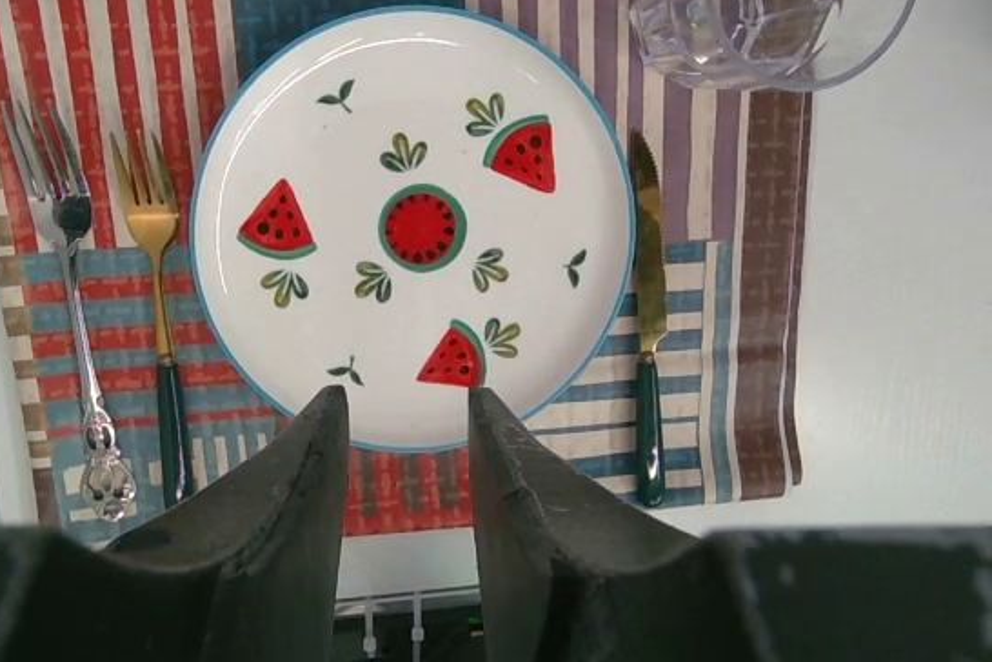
Prompt: How far forward must the end effector still travel before its fingertips draw even with the silver fork at [44, 159]? (in inches)
Response: 6.9 in

Prompt: How far apart sideways are the gripper tips and the silver fork at [44, 159], and in what direction? (in inches)
Response: 6.4 in left

Prompt: Under 5 in from my fingertips to the watermelon-pattern plate at [413, 204]?
Response: no

Prompt: Does reaching the knife at [651, 242] mean moving the hand left or right?
Response: right

Prompt: Is the gold fork at [146, 186] leftwards compared to the claw?
Response: yes

